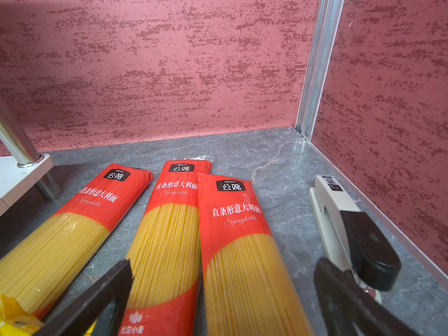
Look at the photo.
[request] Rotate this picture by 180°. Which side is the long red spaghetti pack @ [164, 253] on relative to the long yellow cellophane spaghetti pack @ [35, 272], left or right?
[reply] left
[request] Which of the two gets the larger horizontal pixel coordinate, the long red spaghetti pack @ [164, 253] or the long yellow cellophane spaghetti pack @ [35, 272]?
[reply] the long red spaghetti pack
